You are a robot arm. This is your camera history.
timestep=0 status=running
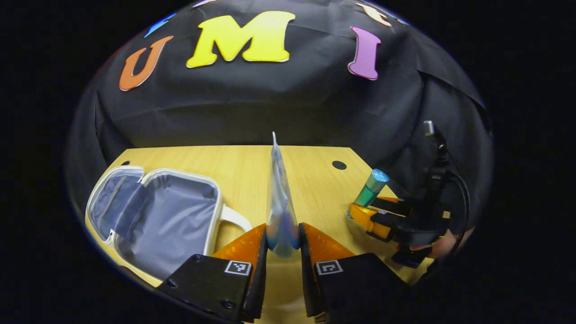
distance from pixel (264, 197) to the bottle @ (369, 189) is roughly 22.8 cm
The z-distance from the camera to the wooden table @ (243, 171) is 39.5 cm.
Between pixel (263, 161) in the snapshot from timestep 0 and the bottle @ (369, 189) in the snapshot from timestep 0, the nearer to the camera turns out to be the bottle @ (369, 189) in the snapshot from timestep 0.
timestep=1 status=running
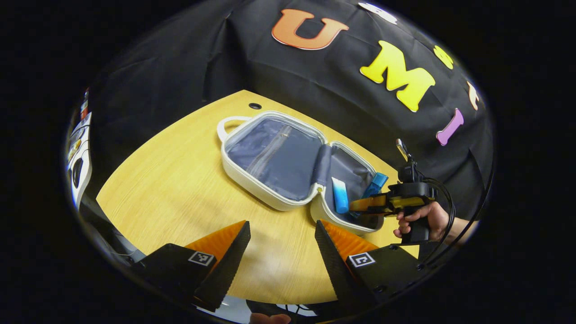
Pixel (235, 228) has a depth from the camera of 11.7 cm.
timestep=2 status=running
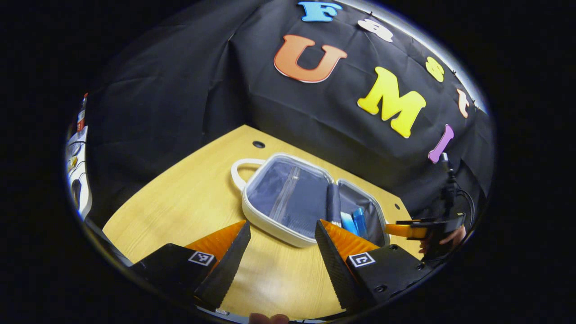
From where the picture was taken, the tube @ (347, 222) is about 36.6 cm away.
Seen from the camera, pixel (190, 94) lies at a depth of 42.6 cm.
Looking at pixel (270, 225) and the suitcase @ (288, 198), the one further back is the suitcase @ (288, 198).
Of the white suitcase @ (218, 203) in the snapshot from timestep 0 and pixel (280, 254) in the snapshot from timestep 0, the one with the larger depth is the white suitcase @ (218, 203) in the snapshot from timestep 0.
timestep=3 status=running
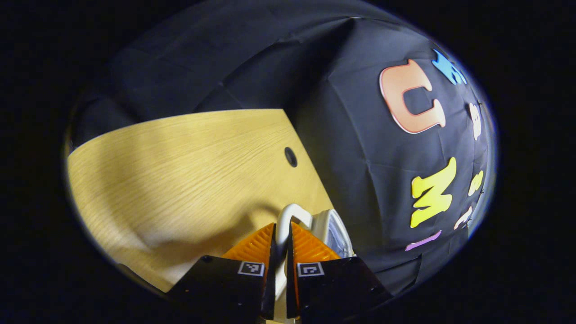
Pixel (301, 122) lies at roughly 40.2 cm from the camera.
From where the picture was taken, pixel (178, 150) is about 9.1 cm away.
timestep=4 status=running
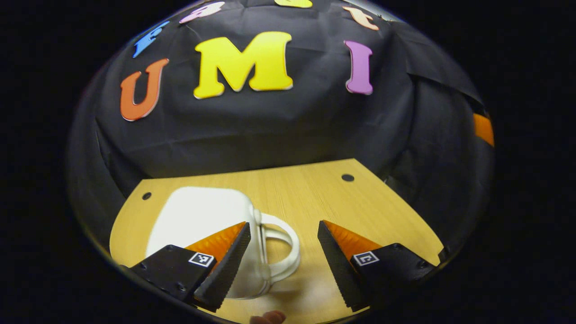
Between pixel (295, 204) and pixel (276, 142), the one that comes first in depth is pixel (295, 204).
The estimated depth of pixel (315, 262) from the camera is 23.6 cm.
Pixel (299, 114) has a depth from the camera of 49.1 cm.
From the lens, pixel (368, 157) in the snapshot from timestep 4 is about 68.2 cm away.
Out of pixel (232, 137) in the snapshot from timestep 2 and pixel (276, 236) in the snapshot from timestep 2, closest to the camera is pixel (276, 236) in the snapshot from timestep 2.
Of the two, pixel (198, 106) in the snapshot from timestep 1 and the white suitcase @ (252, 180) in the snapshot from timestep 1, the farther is pixel (198, 106) in the snapshot from timestep 1.
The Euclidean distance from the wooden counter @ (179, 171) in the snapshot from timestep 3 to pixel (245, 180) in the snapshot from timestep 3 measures 7.8 cm.
